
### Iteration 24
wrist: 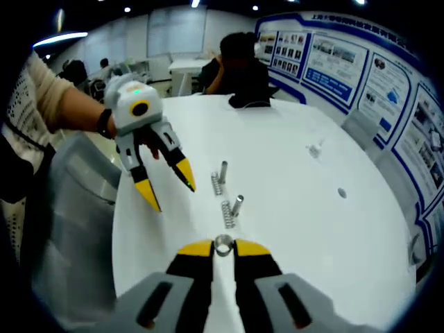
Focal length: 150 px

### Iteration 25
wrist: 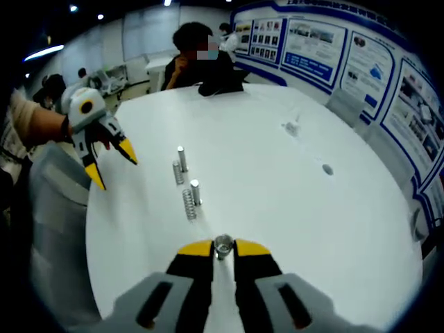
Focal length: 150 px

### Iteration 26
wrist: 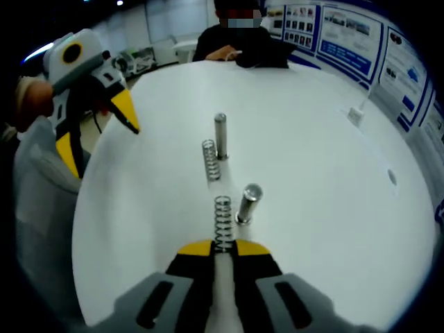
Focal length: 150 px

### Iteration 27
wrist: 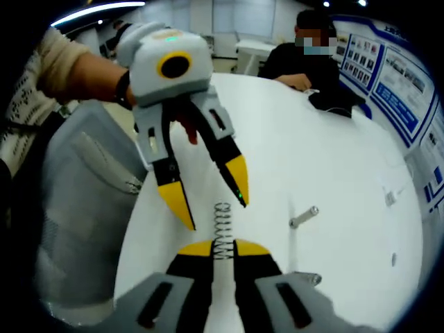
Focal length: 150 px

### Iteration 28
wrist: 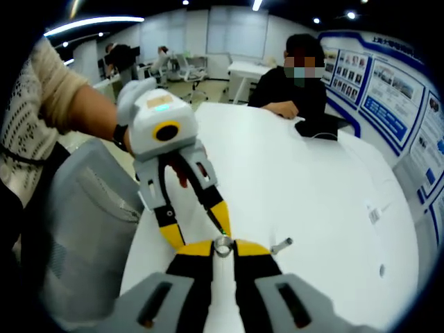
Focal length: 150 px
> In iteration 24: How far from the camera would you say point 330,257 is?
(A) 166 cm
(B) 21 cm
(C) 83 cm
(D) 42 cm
B
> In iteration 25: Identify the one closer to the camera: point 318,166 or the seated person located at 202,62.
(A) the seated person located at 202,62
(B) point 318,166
B
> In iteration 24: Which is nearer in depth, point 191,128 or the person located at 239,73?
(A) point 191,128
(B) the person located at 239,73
A
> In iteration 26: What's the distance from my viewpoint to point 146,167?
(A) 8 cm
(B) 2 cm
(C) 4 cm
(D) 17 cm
D
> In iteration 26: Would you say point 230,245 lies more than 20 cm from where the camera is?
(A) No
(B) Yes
A
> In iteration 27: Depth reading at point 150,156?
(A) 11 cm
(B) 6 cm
A
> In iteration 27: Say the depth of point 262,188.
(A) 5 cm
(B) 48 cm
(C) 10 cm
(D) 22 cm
D
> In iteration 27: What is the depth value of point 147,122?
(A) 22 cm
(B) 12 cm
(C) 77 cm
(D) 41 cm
B
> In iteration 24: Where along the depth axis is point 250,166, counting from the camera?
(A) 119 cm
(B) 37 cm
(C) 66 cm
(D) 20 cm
B
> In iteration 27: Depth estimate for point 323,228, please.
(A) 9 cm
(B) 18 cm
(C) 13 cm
B
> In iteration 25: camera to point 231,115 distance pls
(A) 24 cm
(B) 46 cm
B
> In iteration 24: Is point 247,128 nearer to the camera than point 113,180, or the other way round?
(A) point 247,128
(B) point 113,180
B
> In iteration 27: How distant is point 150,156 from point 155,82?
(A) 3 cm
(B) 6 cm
B
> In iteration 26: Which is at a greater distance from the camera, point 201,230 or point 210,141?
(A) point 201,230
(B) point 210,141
B
